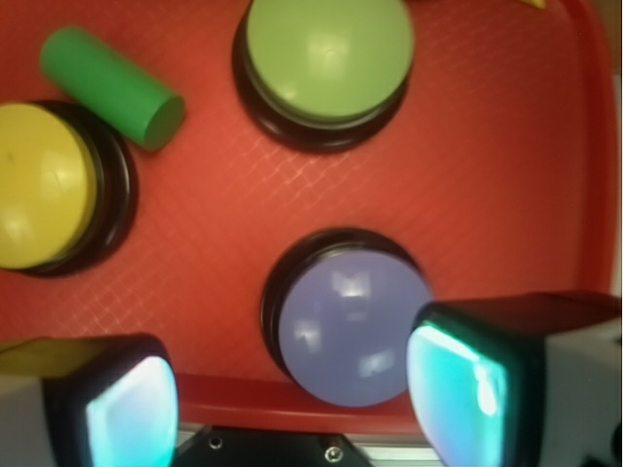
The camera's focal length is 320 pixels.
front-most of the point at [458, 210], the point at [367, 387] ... point at [367, 387]
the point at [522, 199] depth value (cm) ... 18
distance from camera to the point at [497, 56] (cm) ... 17
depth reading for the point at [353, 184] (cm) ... 17
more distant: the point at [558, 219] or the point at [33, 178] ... point at [558, 219]
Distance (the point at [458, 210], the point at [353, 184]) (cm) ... 6
